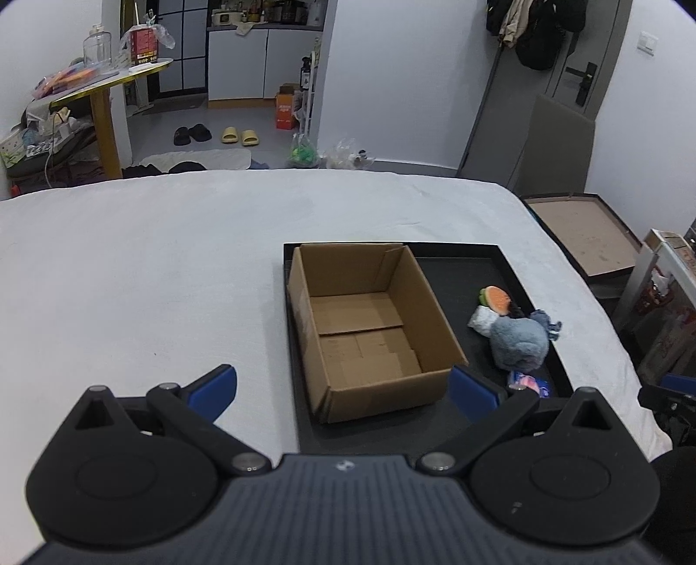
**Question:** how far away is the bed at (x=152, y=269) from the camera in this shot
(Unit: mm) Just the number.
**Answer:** 472

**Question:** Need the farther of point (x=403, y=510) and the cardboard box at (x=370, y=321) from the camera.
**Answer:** cardboard box at (x=370, y=321)

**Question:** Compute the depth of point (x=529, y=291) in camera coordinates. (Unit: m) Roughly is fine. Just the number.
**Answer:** 0.56

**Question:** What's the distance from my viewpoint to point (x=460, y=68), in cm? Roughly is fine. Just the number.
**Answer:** 135

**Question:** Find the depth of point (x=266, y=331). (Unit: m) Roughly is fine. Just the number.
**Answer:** 0.43

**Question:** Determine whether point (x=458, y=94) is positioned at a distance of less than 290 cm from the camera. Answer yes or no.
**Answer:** yes

